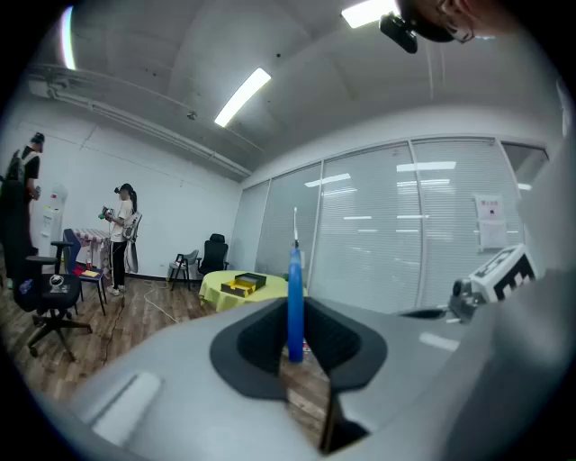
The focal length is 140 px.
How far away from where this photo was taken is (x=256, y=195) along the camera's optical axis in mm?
2675

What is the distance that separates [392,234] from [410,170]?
0.679m

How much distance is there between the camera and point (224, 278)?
3.824 feet

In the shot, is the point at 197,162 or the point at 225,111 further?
the point at 197,162

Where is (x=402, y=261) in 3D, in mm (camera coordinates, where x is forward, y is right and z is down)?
(950, 955, 273)

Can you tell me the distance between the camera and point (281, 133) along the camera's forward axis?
2497mm

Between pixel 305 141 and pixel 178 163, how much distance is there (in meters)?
2.673

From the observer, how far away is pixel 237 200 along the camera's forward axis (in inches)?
130.51

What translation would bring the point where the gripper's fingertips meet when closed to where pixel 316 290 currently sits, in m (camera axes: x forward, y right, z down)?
(1.314, 0.277, 0.625)

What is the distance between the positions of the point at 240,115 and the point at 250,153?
0.929 m

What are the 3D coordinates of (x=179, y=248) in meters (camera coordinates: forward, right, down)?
(2.347, -2.315, 0.402)

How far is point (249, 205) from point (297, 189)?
1.266 meters

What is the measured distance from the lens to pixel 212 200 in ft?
9.410

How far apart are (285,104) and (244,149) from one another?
1.388 m

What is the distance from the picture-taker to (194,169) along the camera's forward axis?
2.532 metres

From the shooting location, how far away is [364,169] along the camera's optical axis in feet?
4.421

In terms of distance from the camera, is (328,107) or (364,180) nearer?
(364,180)

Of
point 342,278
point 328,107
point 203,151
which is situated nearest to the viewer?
point 342,278

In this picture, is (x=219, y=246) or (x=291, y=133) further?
(x=219, y=246)

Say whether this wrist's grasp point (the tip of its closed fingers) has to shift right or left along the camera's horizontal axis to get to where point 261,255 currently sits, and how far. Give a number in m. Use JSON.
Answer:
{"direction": "left", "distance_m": 0.487}

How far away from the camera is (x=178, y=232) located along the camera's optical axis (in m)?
2.340

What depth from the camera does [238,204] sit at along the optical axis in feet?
10.965

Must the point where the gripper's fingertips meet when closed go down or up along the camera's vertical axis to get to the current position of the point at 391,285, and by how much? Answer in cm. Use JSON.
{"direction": "down", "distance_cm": 43.4}

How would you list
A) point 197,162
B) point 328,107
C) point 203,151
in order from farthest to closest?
point 197,162, point 203,151, point 328,107

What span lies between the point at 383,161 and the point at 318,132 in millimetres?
1253

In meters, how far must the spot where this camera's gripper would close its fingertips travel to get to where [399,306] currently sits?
1.329

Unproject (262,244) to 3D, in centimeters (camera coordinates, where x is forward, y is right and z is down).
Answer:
(220.7, -47.1, 24.5)
